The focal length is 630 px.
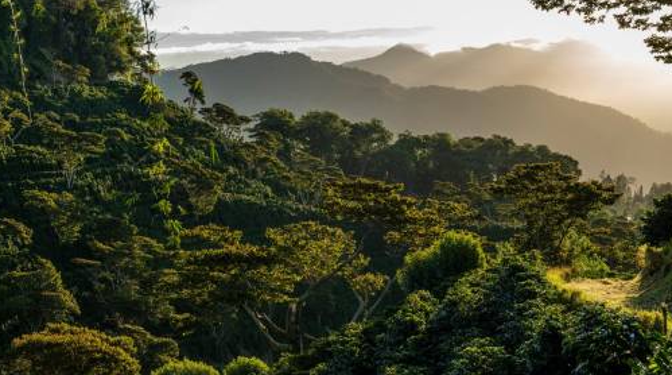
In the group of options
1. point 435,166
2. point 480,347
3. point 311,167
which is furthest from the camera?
point 435,166

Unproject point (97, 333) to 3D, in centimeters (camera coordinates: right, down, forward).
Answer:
(-748, 459, 1983)

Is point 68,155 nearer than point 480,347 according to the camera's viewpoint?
No

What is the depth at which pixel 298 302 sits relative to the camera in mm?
26225

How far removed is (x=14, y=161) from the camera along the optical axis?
39.9 metres

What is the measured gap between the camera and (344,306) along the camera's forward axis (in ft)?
118

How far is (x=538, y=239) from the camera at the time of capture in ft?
100

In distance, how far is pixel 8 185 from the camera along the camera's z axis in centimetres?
3710

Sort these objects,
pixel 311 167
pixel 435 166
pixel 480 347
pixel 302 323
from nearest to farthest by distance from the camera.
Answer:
pixel 480 347 < pixel 302 323 < pixel 311 167 < pixel 435 166

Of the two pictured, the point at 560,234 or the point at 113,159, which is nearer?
the point at 560,234

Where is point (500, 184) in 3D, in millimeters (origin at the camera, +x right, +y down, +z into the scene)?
(7652, -156, 28942)

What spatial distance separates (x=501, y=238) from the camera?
47792 mm

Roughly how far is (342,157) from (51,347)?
2400 inches

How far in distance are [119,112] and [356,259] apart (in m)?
34.5

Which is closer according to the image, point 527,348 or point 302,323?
point 527,348

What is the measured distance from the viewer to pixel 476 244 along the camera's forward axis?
18942 mm

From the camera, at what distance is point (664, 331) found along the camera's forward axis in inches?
375

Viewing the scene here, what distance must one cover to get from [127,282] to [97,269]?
9.28 ft

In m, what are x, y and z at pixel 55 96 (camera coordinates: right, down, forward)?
(-24.93, -8.10, 56.29)

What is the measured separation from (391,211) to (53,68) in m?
49.5

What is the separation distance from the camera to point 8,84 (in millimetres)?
56127

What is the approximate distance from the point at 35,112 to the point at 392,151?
1569 inches

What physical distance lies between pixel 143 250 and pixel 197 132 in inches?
1081
